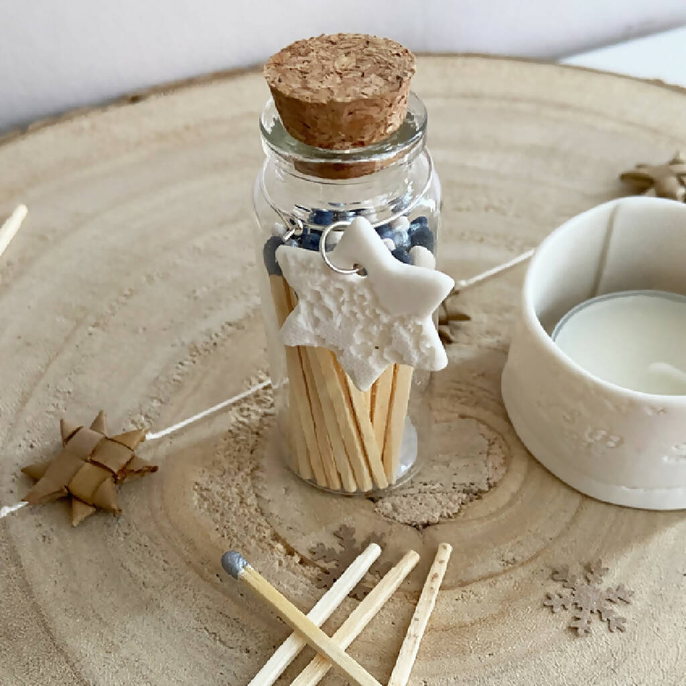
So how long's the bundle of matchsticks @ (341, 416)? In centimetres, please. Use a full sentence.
Tip to tip, the bundle of matchsticks @ (341, 416) measures about 5.3cm.
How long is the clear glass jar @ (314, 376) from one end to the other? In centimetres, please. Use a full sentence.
The real-world length of the clear glass jar @ (314, 376) comes to approximately 7.2cm.
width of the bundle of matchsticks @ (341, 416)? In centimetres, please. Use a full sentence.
The bundle of matchsticks @ (341, 416) is approximately 2.9cm in width.
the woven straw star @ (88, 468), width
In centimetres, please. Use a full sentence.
The woven straw star @ (88, 468) is approximately 3.1cm in width.
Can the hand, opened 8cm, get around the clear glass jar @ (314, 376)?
Yes.
